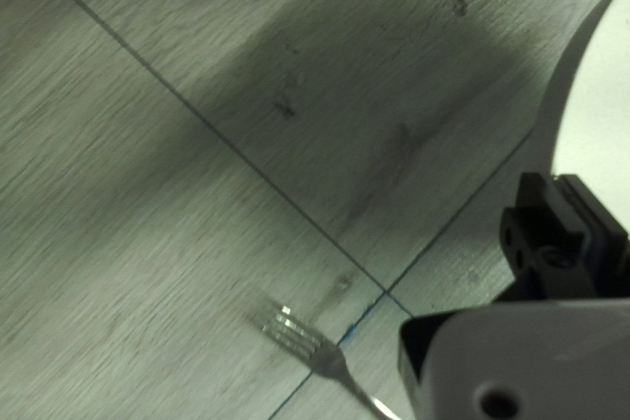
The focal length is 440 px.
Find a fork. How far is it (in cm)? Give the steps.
Pixel: (302, 341)
Edge pixels: (322, 376), (341, 351)
Apparent size = sqrt((341 - 322)^2 + (376 - 351)^2) = 31 px
True size: about 2.1 cm
Depth = focal length * true size / apparent size = 440 * 2.1 / 31 = 29.8 cm
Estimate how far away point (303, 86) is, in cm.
27.5
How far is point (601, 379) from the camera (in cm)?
6.8
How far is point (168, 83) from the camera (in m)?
0.259
